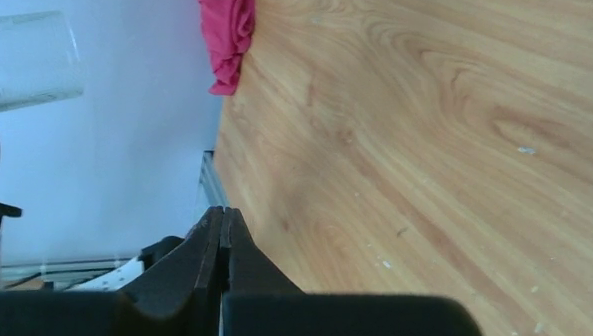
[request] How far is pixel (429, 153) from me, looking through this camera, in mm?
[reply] About 324 mm.
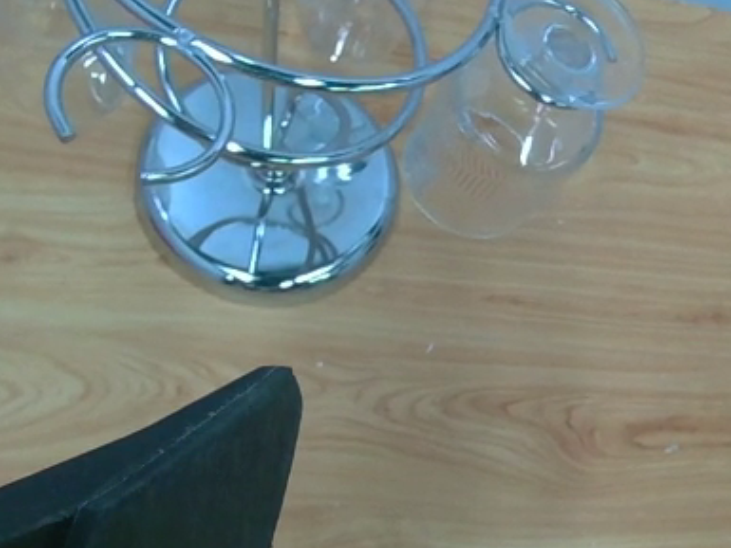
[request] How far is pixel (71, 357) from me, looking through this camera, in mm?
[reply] About 460 mm.
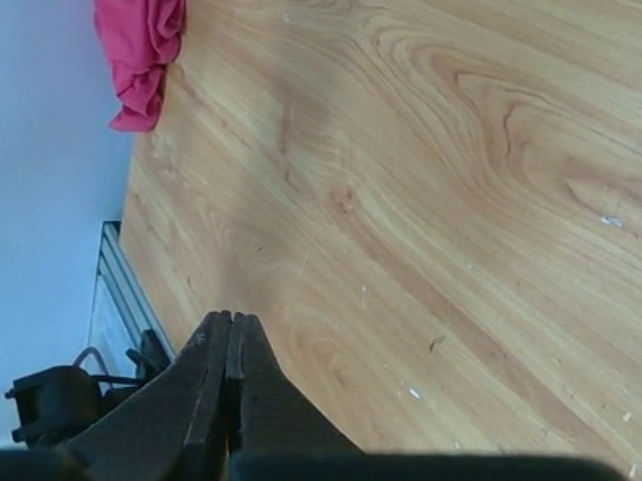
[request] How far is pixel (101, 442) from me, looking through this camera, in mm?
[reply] About 77 mm.
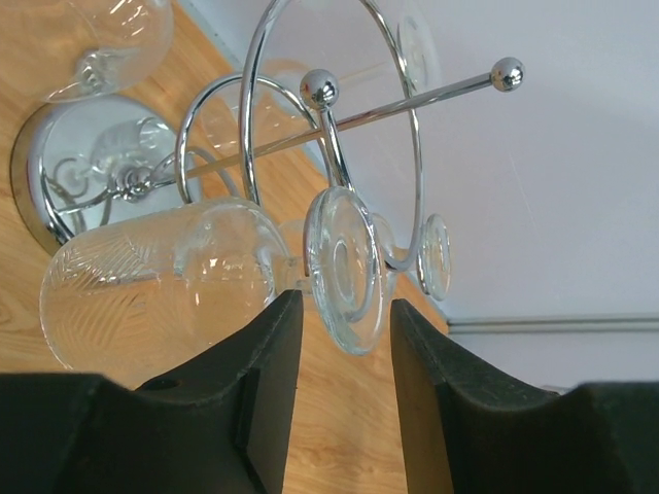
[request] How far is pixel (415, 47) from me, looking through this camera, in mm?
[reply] About 291 mm.
